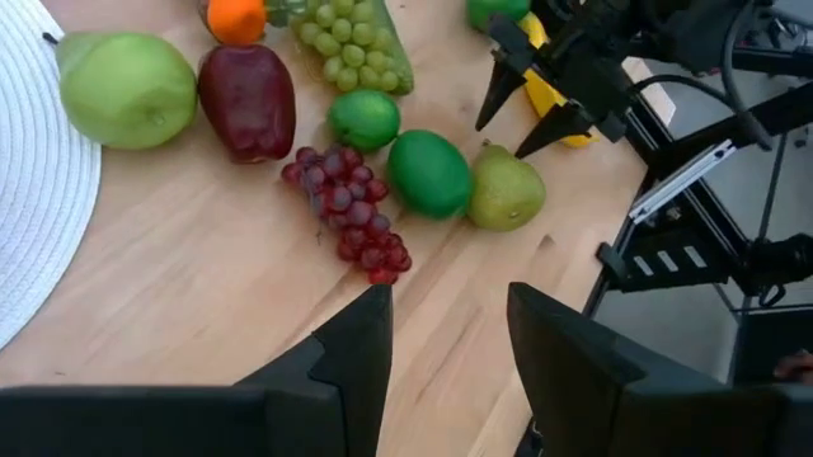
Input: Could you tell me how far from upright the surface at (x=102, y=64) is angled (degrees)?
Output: 74
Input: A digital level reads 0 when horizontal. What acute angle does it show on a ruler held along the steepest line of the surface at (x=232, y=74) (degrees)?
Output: 18
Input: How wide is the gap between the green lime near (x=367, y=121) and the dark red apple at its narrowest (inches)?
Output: 1.5
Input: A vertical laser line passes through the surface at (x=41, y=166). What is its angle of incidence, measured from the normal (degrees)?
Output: 2
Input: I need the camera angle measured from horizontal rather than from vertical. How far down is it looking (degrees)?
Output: 57
